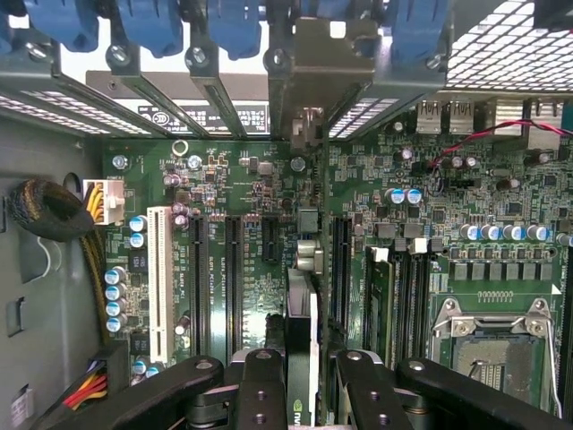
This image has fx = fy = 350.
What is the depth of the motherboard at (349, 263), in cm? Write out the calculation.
Actual span ≈ 27.4 cm
Endpoints: (107, 250), (566, 276)
Apparent span = √((566 − 107)² + (276 − 250)²) = 460 px
Distance from the camera = focal length × actual span / apparent span = 350 × 27.4 / 460 = 20.8 cm
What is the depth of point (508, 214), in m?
0.21
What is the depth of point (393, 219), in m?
0.21
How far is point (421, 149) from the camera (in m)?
0.20
